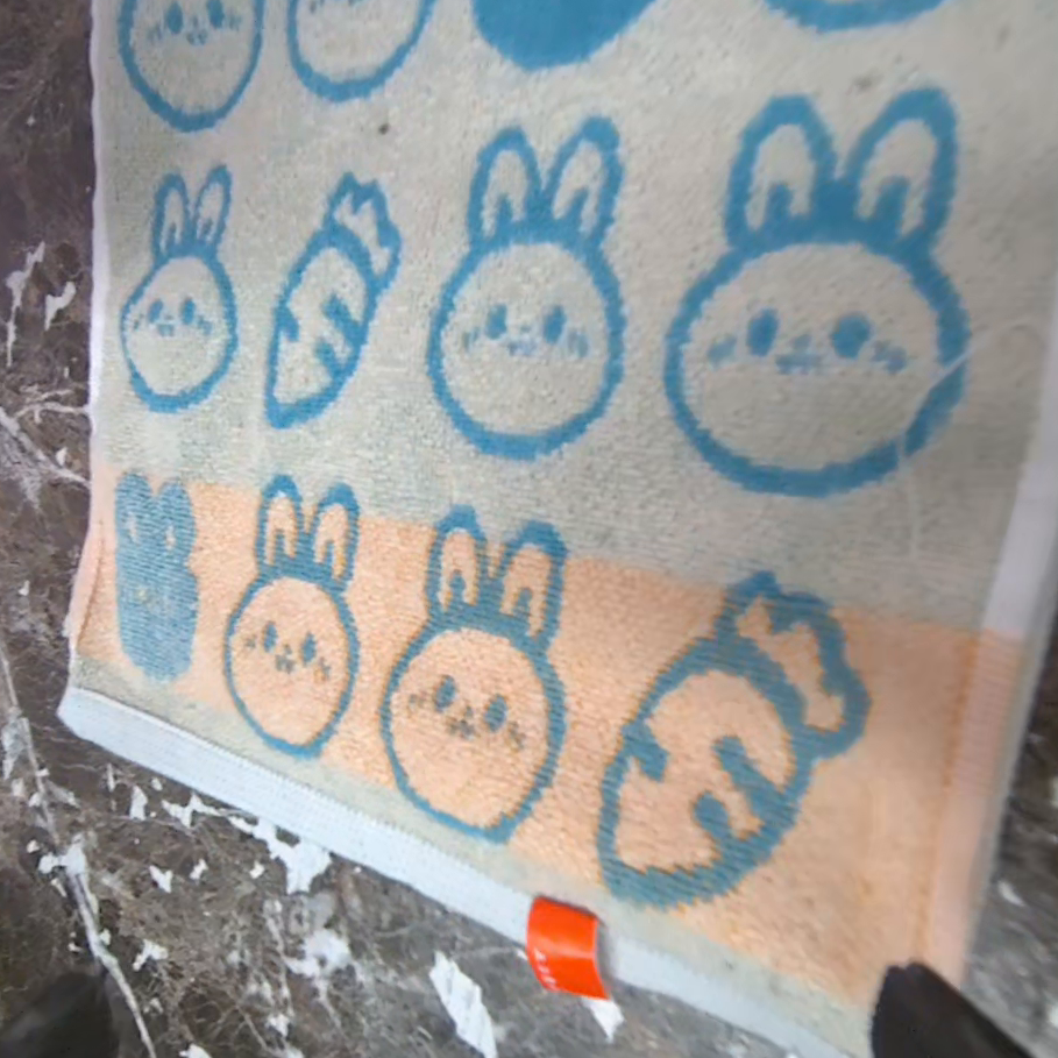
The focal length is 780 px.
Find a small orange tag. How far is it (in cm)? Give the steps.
Pixel: (568, 944)
Opposite edges: (556, 901), (569, 993)
Size in pixels = sqrt((569 - 556)^2 + (993 - 901)^2) = 93 px
True size: about 2.0 cm
Distance = focal length * true size / size in pixels = 780 * 2.0 / 93 = 16.8 cm
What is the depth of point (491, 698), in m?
0.18
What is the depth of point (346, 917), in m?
0.21
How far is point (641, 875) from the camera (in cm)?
16.3
